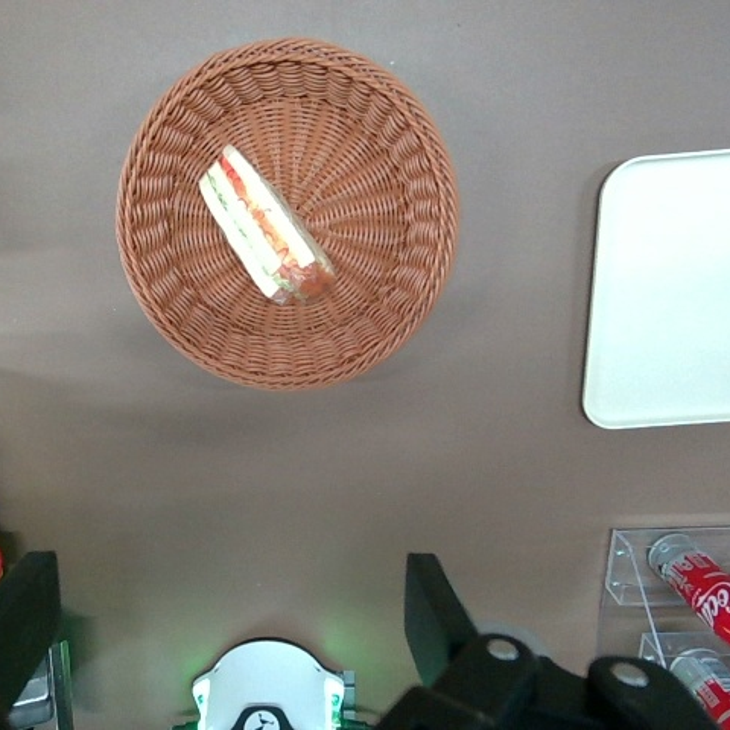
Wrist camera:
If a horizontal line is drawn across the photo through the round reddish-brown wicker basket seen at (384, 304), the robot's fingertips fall below it.
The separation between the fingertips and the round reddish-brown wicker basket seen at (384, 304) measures 422 millimeters.
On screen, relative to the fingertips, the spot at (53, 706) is lower.
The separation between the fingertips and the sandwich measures 339 millimeters.
